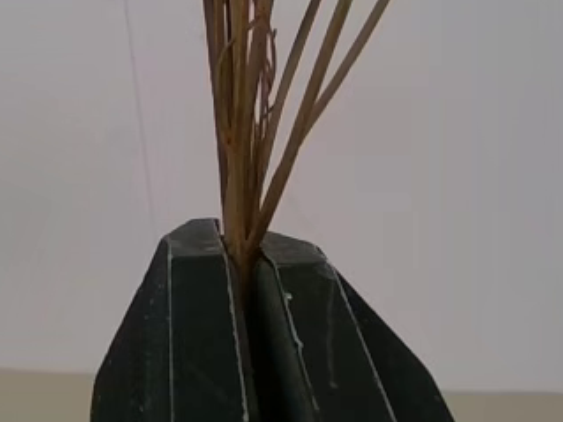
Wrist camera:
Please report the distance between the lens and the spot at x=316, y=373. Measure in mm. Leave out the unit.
66
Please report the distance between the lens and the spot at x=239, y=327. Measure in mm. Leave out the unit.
68
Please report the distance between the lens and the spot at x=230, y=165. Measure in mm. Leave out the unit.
91
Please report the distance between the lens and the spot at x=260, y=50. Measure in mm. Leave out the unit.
95
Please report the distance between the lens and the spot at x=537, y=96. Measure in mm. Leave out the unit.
564
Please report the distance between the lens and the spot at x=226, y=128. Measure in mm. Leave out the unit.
93
